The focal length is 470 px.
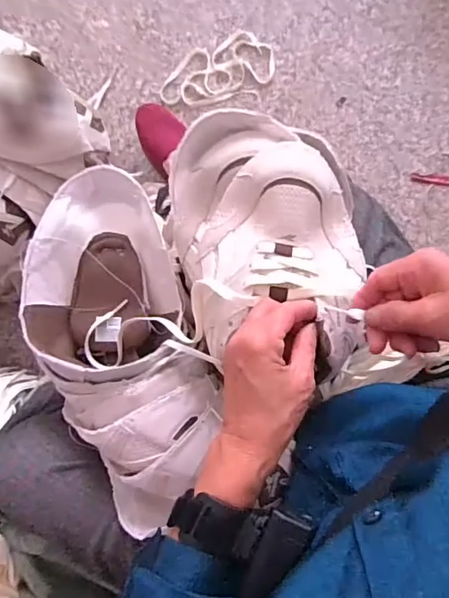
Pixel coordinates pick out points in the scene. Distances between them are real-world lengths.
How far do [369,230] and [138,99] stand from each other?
0.66 m

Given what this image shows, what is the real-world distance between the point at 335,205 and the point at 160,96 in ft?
2.14

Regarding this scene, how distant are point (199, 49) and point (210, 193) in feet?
2.08

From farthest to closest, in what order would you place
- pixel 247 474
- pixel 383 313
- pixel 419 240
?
pixel 419 240 > pixel 383 313 > pixel 247 474

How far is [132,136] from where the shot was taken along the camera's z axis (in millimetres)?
985

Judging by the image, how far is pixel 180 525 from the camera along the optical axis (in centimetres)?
31.8

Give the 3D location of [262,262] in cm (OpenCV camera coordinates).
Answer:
(3.4, -2.8, 39.8)

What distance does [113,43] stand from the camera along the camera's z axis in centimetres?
99.9

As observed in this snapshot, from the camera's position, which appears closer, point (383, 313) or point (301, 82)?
point (383, 313)

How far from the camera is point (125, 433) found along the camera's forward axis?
435mm

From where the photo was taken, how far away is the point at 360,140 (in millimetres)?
882

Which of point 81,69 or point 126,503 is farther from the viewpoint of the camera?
point 81,69

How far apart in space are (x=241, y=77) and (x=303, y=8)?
166 mm

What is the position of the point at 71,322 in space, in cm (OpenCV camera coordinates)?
(-15.5, 2.8, 51.4)

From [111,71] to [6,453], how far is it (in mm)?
774

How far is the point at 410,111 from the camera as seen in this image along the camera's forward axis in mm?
865

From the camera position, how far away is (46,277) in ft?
1.65

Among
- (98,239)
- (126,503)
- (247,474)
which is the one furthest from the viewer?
(98,239)

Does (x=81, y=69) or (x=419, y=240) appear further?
(x=81, y=69)

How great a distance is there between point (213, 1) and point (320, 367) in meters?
0.83

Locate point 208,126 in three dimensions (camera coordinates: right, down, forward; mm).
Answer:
(-10, -147, 439)

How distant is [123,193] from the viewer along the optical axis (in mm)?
496

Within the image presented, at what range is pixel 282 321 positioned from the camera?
1.158 ft
